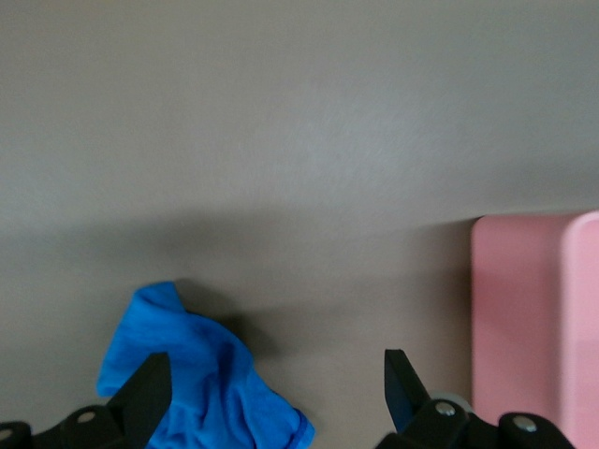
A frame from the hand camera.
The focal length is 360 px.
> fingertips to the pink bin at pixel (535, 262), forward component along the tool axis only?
3.0 centimetres.
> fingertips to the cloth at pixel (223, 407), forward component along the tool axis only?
5.7 centimetres.
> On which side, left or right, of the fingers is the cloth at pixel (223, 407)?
Left.
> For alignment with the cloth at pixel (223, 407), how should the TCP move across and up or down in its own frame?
Left: 3.8 centimetres, then down: 6.2 centimetres.
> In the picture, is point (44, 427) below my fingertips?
Yes.
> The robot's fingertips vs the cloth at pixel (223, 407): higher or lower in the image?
Higher.
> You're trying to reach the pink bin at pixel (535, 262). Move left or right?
Right.
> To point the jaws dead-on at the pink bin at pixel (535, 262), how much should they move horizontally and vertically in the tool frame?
Right: 13.5 centimetres, then up: 3.7 centimetres.
